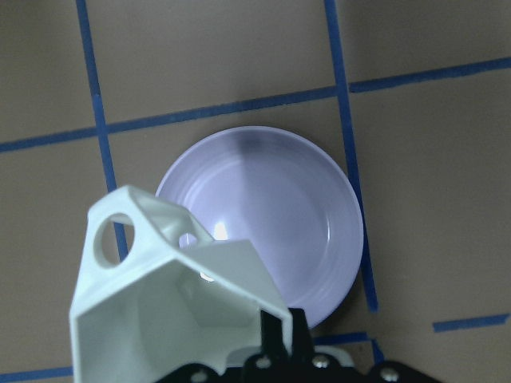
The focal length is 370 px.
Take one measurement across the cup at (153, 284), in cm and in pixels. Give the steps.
True size ≈ 7.8 cm
Edges: (76, 284), (274, 284)
Apparent size = 274 − 76 = 198 px
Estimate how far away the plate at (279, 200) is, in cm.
33.9
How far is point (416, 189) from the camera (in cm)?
35.3
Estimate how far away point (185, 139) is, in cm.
36.2
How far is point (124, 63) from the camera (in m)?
0.360
